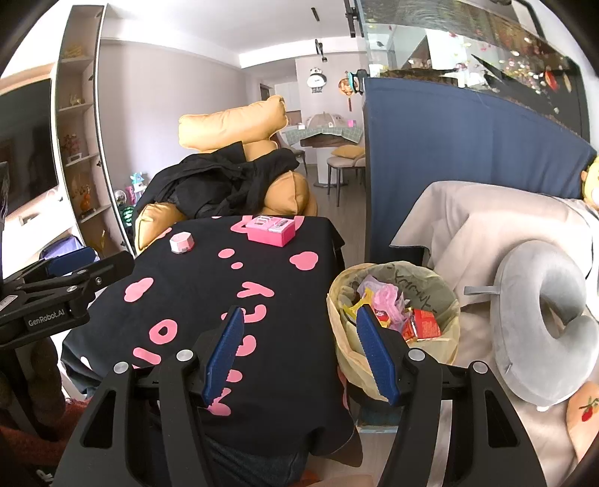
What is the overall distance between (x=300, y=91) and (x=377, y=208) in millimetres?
4296

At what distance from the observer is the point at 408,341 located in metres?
0.313

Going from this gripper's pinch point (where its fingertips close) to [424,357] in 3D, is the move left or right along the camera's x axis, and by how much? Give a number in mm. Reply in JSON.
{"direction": "right", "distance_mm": 46}

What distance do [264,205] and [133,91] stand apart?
244.0 cm

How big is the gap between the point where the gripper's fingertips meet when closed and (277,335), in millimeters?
226

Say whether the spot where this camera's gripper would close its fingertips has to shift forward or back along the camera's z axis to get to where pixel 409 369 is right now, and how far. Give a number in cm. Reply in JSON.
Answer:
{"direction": "back", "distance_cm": 6.0}

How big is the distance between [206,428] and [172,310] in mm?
243

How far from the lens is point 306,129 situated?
2428 mm

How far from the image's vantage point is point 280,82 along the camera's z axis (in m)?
4.861

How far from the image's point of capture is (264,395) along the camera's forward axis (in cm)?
24.6

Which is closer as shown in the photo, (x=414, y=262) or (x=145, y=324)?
(x=145, y=324)

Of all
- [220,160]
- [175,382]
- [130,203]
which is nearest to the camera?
[175,382]

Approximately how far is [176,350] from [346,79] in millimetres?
4729

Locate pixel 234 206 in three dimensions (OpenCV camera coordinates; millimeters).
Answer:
(-241, -168, 817)

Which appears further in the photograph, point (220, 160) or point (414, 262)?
point (220, 160)

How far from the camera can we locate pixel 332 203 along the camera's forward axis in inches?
96.06

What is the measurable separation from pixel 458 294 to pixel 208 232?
67.2cm

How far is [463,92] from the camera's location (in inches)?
14.57

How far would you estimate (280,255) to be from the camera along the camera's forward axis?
53.6 cm

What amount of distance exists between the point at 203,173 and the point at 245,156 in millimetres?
343

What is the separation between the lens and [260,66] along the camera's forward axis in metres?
3.594

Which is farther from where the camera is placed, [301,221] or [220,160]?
[220,160]

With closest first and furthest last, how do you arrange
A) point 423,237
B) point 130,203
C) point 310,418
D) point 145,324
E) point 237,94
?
point 310,418, point 145,324, point 423,237, point 130,203, point 237,94

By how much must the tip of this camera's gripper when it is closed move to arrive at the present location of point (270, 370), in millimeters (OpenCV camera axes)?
(-40, 122, 150)

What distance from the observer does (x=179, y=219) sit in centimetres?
88.9

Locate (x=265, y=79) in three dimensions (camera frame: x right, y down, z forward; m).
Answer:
(-0.827, -4.196, 4.474)

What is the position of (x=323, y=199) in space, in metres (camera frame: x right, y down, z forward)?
(0.269, -0.594, 2.571)
